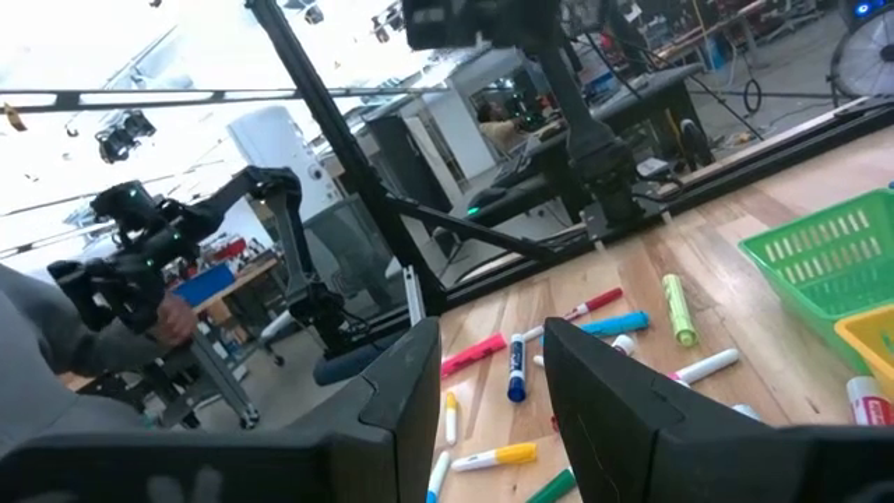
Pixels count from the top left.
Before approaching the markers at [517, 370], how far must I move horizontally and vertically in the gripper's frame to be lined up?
Right 62 millimeters; down 231 millimeters.
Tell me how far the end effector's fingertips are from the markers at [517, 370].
396 millimeters.
